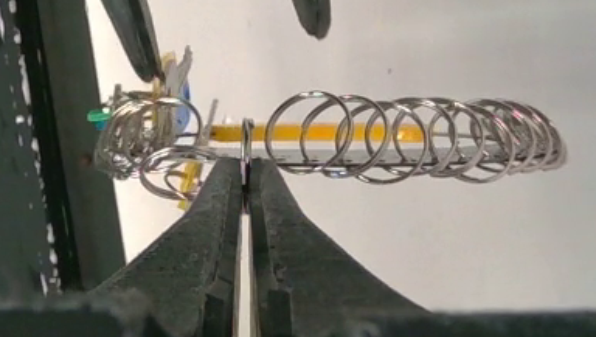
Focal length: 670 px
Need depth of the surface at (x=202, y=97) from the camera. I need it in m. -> ~0.375 m
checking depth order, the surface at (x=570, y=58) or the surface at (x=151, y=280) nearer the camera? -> the surface at (x=151, y=280)
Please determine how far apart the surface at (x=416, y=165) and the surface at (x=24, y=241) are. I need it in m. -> ~0.298 m
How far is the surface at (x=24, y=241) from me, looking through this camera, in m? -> ~0.386 m
